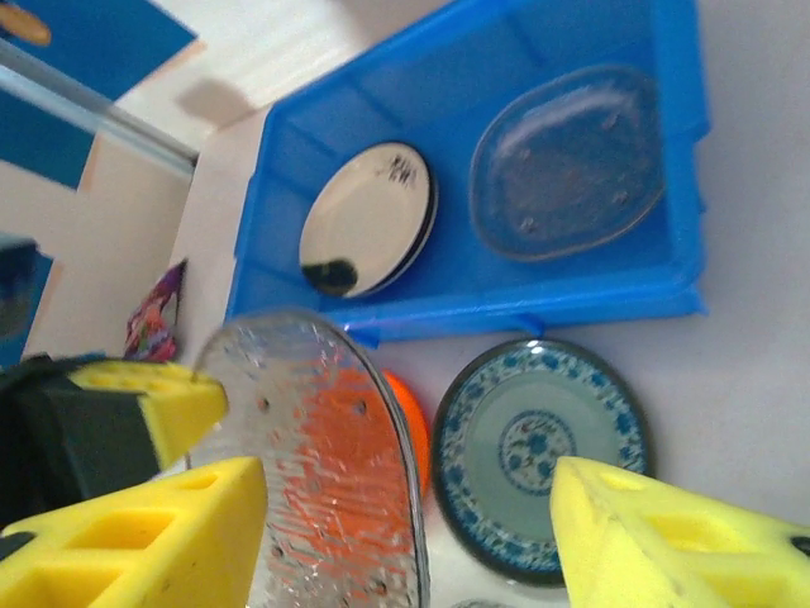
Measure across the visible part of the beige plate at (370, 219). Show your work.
Real span ≈ 15.0 cm
Edge pixels: (315, 288), (423, 158)
Apparent span = √((423 − 315)² + (288 − 158)²) = 169 px
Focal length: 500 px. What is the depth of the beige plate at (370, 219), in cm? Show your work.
Distance from the camera = focal length × real span / apparent span = 500 × 15.0 / 169 = 44.4 cm
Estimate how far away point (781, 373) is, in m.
0.259
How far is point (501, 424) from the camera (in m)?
0.344
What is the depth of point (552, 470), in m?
0.314
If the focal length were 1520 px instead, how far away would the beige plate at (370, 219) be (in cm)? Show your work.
Distance from the camera = focal length × real span / apparent span = 1520 × 15.0 / 169 = 134.9 cm
